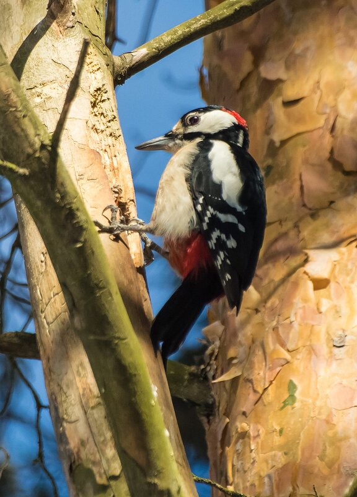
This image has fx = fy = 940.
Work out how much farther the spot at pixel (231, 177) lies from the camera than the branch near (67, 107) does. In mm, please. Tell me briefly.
By about 201 millimeters.
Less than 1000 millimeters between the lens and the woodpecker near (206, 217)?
yes
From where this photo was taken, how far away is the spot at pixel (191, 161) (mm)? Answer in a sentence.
It's about 737 millimeters away.
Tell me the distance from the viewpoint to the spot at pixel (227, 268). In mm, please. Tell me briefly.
About 668 millimeters from the camera.
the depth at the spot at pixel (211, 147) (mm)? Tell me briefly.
Roughly 754 millimeters.
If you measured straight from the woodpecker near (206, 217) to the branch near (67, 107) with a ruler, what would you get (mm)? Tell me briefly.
Estimated: 205 millimeters.
